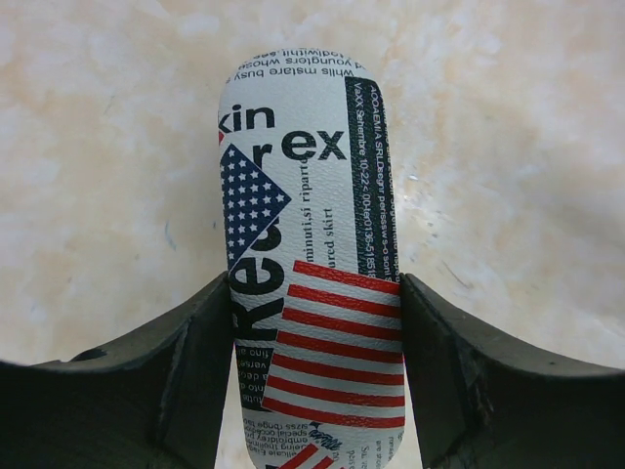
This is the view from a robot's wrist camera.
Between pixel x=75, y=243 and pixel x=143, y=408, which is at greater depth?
Pixel x=75, y=243.
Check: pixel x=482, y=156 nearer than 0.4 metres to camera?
Yep.
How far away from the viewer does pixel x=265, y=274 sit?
0.123 metres.
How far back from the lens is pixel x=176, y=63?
0.231 metres.
